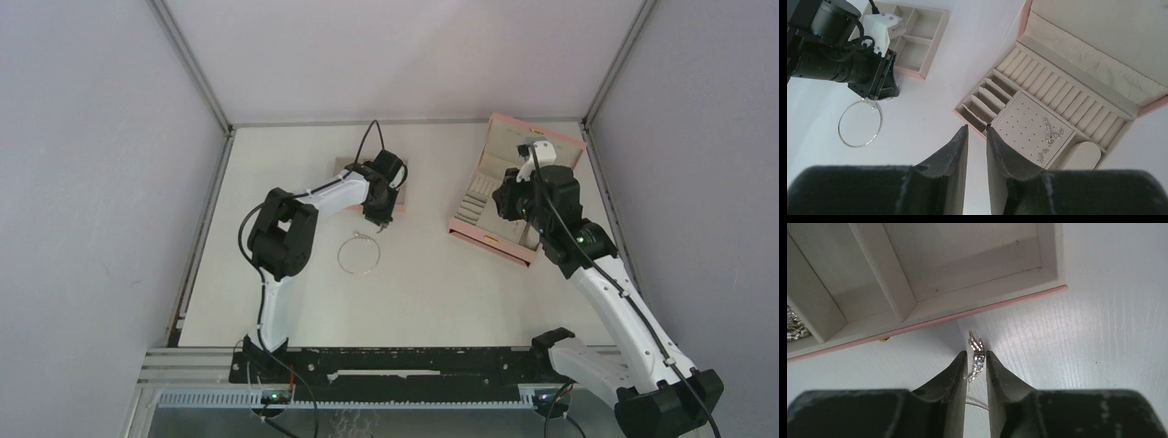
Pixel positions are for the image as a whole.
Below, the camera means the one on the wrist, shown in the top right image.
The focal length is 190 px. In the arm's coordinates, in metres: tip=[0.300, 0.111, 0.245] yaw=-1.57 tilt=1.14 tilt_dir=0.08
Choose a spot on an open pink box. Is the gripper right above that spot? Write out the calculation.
Open pink box: at (1074, 85)
Where the gripper would land: (998, 145)
Gap right in the picture ≈ 0.133 m
Gap up in the picture ≈ 0.093 m
Picture right, in the arm's axes = (cos(yaw), sin(yaw)) = (cos(-1.57), sin(-1.57)) = (0.001, -1.000)
Picture up, in the arm's axes = (-sin(yaw), cos(yaw)) = (1.000, 0.001)
Move = gap right · picture right + gap up · picture up = 0.133 · (0.001, -1.000) + 0.093 · (1.000, 0.001) = (0.093, -0.133) m
Target = tip + move = (0.300, 0.111) + (0.093, -0.133) = (0.393, -0.022) m
Length of the move = √(0.093² + (-0.133)²) = 0.162 m
Lined up (within 0.02 m)? 0.162 ≥ 0.02, so no
